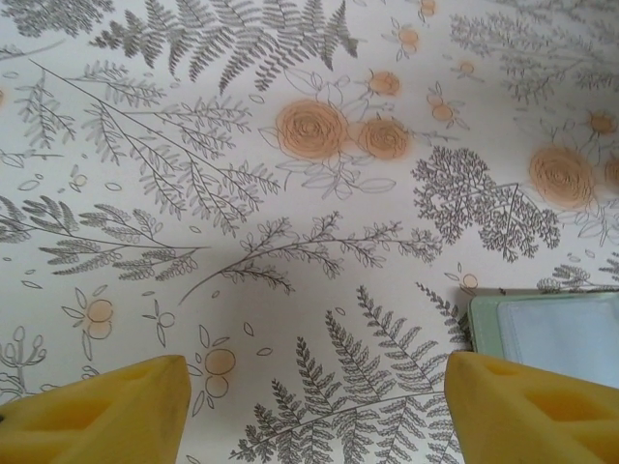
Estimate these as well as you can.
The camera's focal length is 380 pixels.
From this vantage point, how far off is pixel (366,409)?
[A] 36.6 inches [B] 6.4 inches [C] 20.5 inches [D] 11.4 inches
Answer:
[B] 6.4 inches
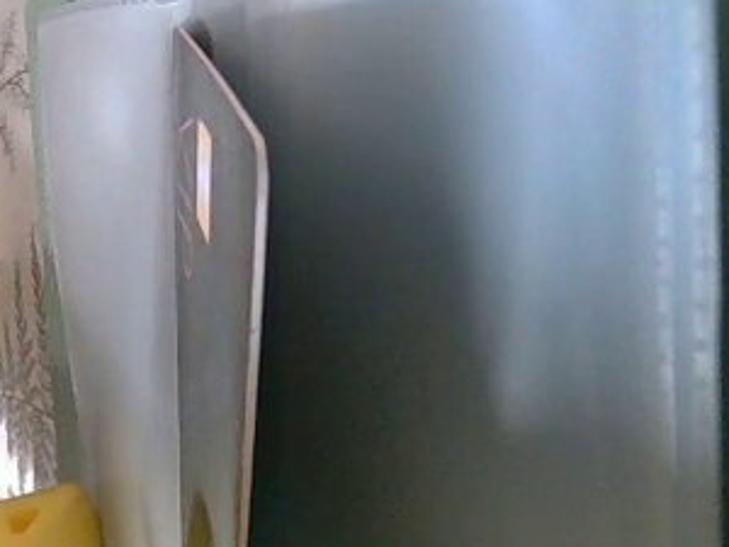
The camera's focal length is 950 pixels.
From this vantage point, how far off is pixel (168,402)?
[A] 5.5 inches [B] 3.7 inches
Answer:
[A] 5.5 inches
